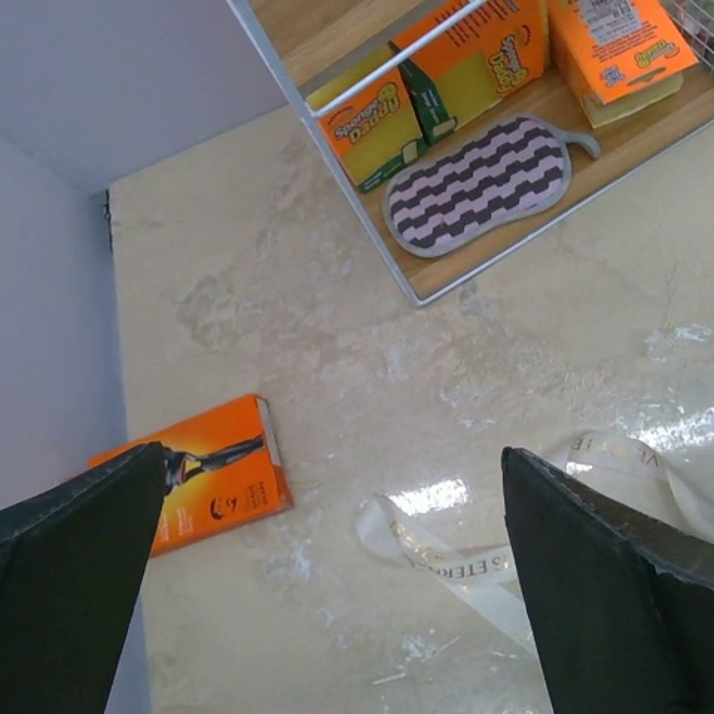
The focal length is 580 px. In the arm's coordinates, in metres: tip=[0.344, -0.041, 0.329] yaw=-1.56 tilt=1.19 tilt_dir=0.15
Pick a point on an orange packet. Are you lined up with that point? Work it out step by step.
Orange packet: pixel (226, 482)
Where the gripper would land if it went straight down: (486, 520)
Error right in the image ~ -0.207 m
Error up in the image ~ 0.032 m
Image right, in the arm's axes = (cos(yaw), sin(yaw)) = (cos(-1.56), sin(-1.56)) = (0.011, -1.000)
Image up, in the arm's axes = (-sin(yaw), cos(yaw)) = (1.000, 0.011)
Move = error right * image right + error up * image up = -0.207 * (0.011, -1.000) + 0.032 * (1.000, 0.011) = (0.030, 0.207) m
Target = tip + move = (0.344, -0.041) + (0.030, 0.207) = (0.374, 0.166) m
Length of the move = sqrt(0.030**2 + 0.207**2) = 0.209 m
Lined up (within 0.02 m)? 0.209 >= 0.02, so no
